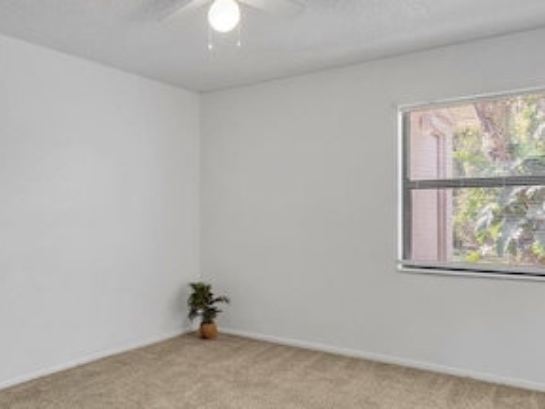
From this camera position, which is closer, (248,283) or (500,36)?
(500,36)

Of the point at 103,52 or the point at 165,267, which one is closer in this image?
the point at 103,52

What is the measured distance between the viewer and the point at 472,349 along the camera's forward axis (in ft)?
14.2

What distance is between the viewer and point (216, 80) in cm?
503

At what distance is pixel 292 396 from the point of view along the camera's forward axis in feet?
12.0

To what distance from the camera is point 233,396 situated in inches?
140

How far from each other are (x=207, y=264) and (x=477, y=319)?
2.36 m

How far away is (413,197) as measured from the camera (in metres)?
4.64

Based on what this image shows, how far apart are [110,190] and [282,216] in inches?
61.3

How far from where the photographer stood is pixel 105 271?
435cm

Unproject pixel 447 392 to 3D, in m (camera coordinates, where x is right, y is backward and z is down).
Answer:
(1.07, -3.93, 1.22)

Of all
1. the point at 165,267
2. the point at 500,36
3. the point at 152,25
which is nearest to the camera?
the point at 152,25

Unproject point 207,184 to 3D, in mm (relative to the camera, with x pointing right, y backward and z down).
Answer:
(-680, -5462, -198)

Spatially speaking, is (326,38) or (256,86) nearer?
(326,38)

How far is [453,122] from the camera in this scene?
452 centimetres

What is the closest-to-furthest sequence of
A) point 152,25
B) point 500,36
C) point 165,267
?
point 152,25 → point 500,36 → point 165,267

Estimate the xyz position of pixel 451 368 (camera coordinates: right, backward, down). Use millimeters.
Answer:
(1218, -4375, 1182)

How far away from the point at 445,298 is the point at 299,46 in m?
2.12

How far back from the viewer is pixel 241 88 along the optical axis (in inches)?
207

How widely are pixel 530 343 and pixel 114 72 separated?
11.9 feet

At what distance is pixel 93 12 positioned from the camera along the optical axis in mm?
3176

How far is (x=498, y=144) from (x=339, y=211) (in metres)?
1.20

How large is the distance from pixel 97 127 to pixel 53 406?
2198mm
